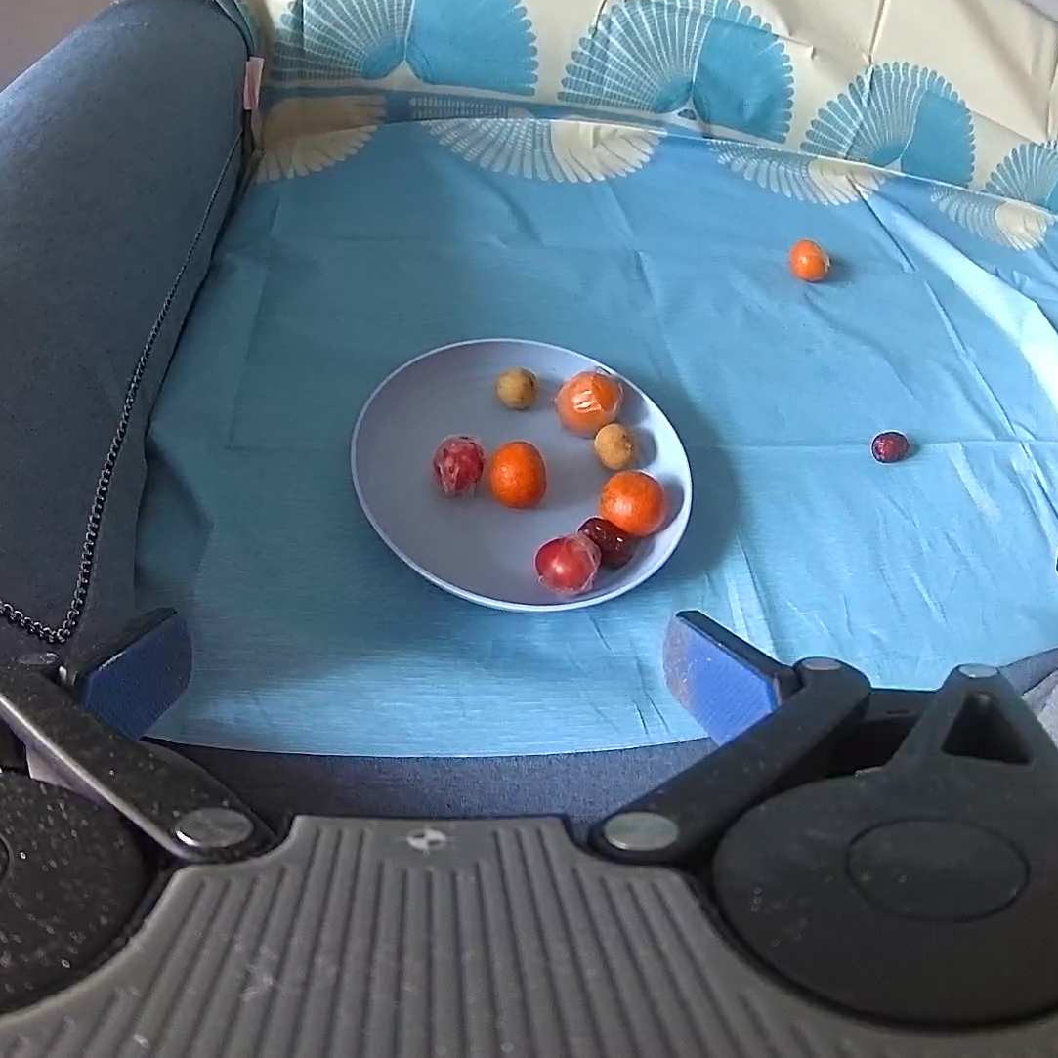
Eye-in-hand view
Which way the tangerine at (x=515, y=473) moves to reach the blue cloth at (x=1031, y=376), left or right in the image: right.
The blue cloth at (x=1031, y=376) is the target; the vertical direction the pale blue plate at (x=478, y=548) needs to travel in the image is up.
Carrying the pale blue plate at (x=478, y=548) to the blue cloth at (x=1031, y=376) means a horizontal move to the right in the frame.
